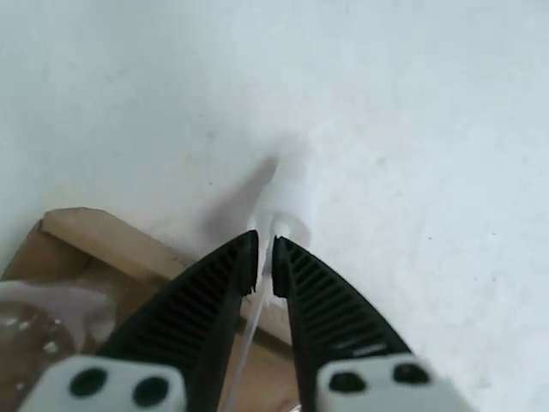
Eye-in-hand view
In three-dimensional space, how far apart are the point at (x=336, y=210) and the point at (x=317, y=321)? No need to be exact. About 86 millimeters.
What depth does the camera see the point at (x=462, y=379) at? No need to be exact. About 174 millimeters.
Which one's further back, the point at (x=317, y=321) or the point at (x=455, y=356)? The point at (x=455, y=356).
